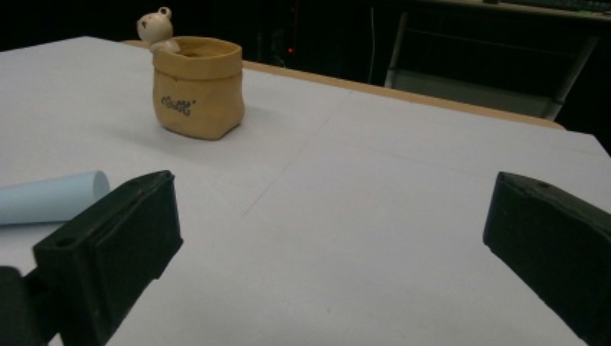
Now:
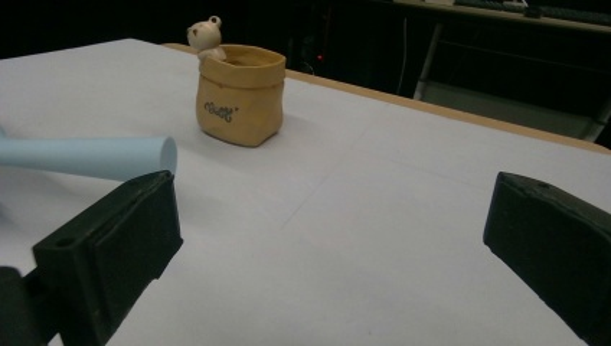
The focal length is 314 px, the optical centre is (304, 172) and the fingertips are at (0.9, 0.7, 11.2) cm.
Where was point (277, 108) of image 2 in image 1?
[236, 100]
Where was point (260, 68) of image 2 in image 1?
[214, 59]
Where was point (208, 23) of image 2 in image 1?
[157, 15]
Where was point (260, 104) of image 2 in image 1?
[217, 95]
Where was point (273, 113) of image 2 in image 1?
[232, 104]
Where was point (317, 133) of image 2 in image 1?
[280, 122]
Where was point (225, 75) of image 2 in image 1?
[180, 68]
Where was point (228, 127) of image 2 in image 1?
[187, 121]
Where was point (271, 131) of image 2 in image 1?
[233, 123]
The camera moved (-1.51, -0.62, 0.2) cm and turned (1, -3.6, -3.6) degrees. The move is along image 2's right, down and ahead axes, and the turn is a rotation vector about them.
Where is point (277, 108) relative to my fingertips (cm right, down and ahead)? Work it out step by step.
Same point in image 1: (236, 100)
Lens distortion: small
Without the rotation = (236, 100) rotated by (-1, 3.6, 3.6) degrees = (261, 103)
Disparity in x = 261 - 277 = -16 px
Pixels from centre = 261 - 304 = -43 px
Depth = (focal length · move right - pixels from centre · move ahead) / disparity = (314 · (-1.51) - (-43) · 0.2) / (-16) = (-474.14 - (-8.6)) / (-16) = -465.54 / (-16) = 29.1 cm
Right of the camera = (x - centre x) · depth / focal length = (277 - 304) · 29.1 / 314 = -2.5 cm
Down from the camera = (y - centre y) · depth / focal length = (108 - 172) · 29.1 / 314 = -5.9 cm
From the fingertips = (right, down, depth) - fingertips = (-2.5, -5.9, 29.1) - (0.9, 0.7, 11.2) = (-3.4, -6.6, 17.9) cm
Between the fingers? no
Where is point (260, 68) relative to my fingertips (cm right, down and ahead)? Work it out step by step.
Same point in image 1: (214, 59)
Lens distortion: small
Without the rotation = (214, 59) rotated by (-1, 3.6, 3.6) degrees = (242, 62)
Disparity in x = 242 - 260 = -18 px
Pixels from centre = 242 - 304 = -62 px
Depth = (focal length · move right - pixels from centre · move ahead) / disparity = (314 · (-1.51) - (-62) · 0.2) / (-18) = (-474.14 - (-12.4)) / (-18) = -461.74 / (-18) = 25.7 cm
Right of the camera = (x - centre x) · depth / focal length = (260 - 304) · 25.7 / 314 = -3.6 cm
Down from the camera = (y - centre y) · depth / focal length = (68 - 172) · 25.7 / 314 = -8.5 cm
From the fingertips = (right, down, depth) - fingertips = (-3.6, -8.5, 25.7) - (0.9, 0.7, 11.2) = (-4.5, -9.2, 14.5) cm
Between the fingers? no
